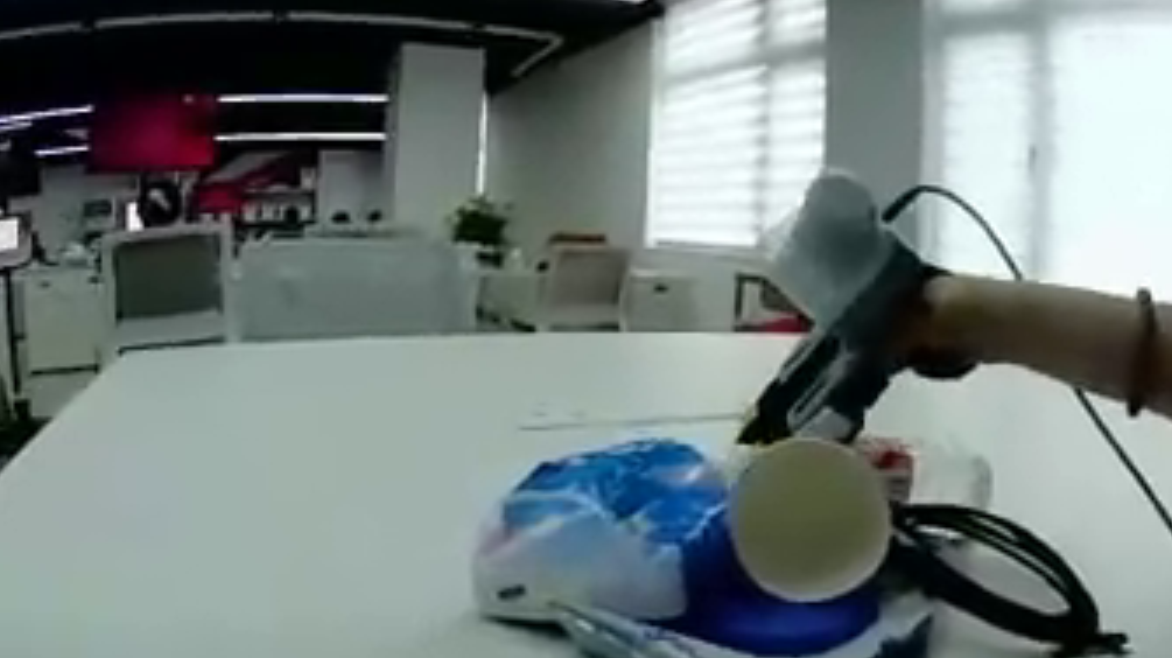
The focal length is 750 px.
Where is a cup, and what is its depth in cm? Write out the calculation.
Pixel: (809, 516)
Edges: (808, 439), (808, 600)
Size in pixels = 600 − 439 = 161 px
Real size ≈ 7.1 cm
Distance = focal length × real size ÷ size in pixels = 750 × 7.1 ÷ 161 = 33.1 cm
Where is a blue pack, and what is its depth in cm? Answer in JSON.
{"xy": [746, 617], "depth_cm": 30.1}
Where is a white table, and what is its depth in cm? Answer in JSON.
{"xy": [173, 631], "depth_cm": 29.0}
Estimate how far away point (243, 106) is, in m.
5.149
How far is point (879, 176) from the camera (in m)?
2.991
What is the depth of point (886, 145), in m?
2.922
